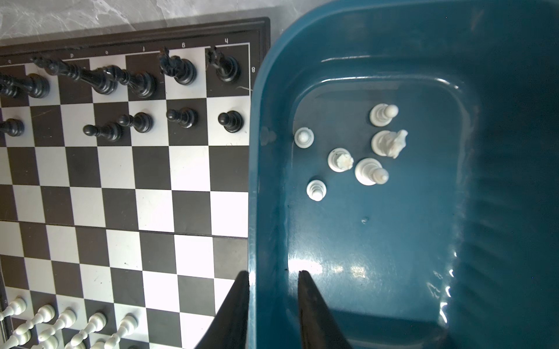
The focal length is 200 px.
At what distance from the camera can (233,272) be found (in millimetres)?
168

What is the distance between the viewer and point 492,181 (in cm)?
13.2

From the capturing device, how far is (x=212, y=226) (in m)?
0.167

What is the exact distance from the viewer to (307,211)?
6.66 inches

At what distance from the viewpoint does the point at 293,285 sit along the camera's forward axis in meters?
0.179

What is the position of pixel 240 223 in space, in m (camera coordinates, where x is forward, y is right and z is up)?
(0.162, -0.027, -0.042)

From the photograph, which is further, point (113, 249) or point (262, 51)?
point (113, 249)

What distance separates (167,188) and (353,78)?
173mm

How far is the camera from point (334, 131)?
0.519 ft

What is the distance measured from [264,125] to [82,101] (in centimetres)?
17.8

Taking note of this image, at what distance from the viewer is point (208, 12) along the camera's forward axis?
16.9 centimetres

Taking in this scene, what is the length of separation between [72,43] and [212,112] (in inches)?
5.49

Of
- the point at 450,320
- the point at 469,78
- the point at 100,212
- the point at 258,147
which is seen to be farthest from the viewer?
the point at 100,212

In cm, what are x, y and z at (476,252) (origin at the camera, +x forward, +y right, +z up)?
(14.1, 14.6, -5.6)

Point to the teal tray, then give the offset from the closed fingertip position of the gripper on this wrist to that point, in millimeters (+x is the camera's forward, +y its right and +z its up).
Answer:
(498, 181), offset (33, 148, 43)

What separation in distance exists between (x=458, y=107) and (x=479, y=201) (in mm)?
65

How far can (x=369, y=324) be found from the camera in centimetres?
17.2

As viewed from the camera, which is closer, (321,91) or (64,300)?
(321,91)
